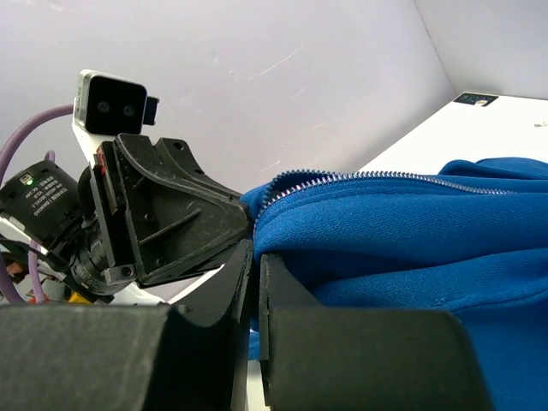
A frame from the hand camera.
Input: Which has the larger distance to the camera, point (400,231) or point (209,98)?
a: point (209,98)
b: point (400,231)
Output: a
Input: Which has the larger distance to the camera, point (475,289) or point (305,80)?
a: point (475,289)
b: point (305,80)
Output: b
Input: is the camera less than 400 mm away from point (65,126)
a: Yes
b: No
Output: b
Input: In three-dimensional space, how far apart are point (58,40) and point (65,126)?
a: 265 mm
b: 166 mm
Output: b
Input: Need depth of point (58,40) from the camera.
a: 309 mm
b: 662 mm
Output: b
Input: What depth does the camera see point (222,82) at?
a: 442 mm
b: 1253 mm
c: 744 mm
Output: c
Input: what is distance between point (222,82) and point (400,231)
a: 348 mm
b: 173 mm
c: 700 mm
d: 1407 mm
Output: c
